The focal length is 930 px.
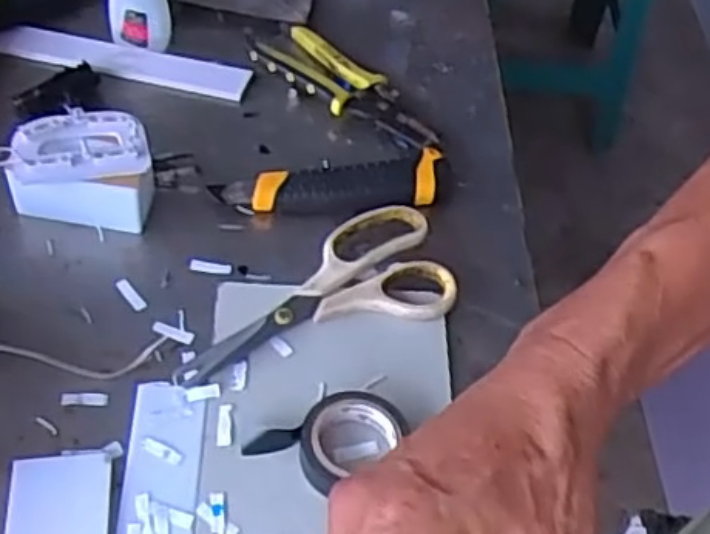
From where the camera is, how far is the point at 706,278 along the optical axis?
323 mm

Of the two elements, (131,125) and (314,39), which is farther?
(314,39)

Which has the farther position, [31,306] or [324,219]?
[324,219]

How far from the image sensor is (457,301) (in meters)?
0.58

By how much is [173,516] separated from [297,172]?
251 mm

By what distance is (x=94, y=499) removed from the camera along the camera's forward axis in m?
0.48

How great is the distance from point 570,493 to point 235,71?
48.0 cm

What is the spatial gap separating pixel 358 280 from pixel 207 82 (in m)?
0.21

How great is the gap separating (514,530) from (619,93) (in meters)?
1.64

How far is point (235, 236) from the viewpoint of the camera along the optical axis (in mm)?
606

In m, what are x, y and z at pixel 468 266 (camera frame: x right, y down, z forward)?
(0.073, -0.001, 0.600)

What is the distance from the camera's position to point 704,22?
1.78 m

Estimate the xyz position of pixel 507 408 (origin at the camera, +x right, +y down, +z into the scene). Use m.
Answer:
(0.049, 0.045, 0.299)

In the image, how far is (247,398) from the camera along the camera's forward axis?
52.2 centimetres

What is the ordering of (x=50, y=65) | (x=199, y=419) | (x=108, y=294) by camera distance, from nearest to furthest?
1. (x=199, y=419)
2. (x=108, y=294)
3. (x=50, y=65)

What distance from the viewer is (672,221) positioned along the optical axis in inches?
13.06

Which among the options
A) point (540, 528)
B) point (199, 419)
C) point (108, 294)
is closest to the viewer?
point (540, 528)

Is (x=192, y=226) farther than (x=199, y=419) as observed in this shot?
Yes

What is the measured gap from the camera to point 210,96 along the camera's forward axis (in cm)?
68.1

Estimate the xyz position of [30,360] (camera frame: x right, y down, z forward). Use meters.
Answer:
(-0.184, 0.053, 0.520)

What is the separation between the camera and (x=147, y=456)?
0.50 m

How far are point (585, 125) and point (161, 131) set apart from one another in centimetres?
128.8

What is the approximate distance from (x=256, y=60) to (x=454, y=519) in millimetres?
484
